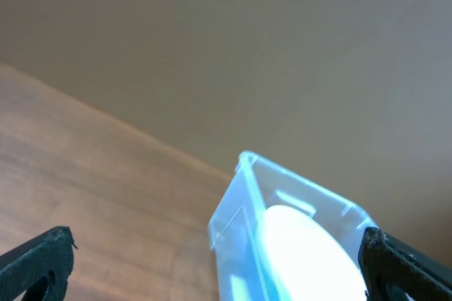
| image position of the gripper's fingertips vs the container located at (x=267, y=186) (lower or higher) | lower |
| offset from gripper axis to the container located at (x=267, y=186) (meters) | 0.082 to the right, 0.221 down |
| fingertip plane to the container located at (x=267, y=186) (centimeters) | 33.9 |
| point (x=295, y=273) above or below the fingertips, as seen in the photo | below |
